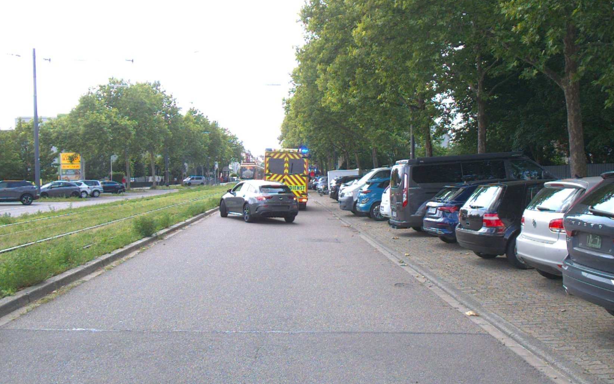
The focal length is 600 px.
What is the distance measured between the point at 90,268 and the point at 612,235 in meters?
7.63

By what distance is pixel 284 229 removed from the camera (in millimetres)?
18772

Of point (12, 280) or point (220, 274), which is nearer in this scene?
point (12, 280)

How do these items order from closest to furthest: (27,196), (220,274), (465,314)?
(465,314) < (220,274) < (27,196)

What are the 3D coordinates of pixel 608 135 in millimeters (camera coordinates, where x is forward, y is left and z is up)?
(25347, -12763, 2292)

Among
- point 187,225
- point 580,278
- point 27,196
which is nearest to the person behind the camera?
point 580,278

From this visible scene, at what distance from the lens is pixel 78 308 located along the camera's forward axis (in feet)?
23.5

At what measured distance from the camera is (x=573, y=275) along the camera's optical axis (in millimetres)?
6031

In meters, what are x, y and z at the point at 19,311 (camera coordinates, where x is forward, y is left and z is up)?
(7.00, 3.29, -1.30)

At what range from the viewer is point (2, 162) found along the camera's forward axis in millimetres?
53982

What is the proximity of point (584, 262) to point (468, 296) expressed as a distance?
2.30m

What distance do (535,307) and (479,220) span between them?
3.31 m

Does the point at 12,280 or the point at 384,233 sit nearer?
the point at 12,280

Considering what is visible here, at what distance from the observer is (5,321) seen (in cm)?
647

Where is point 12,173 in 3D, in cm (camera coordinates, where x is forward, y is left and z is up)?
(5534, 2673, 161)

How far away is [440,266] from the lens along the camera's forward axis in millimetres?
10677

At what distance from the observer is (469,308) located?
7.56 metres

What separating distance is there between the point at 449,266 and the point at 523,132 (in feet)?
60.0

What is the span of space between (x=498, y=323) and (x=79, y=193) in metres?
49.5

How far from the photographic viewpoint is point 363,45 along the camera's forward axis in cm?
1827

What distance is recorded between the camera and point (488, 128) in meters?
35.6

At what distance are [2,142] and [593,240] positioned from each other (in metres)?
57.5

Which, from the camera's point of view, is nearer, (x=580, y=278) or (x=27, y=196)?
(x=580, y=278)
